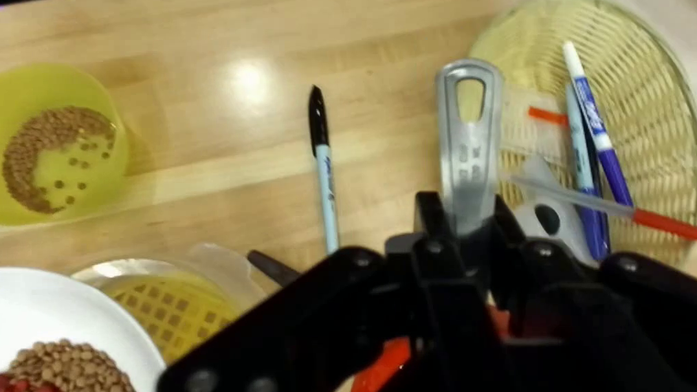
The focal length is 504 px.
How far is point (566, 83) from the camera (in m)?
0.39
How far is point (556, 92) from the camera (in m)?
0.40
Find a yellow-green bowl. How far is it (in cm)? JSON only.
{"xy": [87, 166], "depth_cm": 37.9}
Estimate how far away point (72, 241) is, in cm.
36.9
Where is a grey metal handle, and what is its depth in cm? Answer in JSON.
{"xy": [470, 150], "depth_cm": 14.9}
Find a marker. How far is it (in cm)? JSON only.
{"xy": [324, 171], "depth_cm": 37.5}
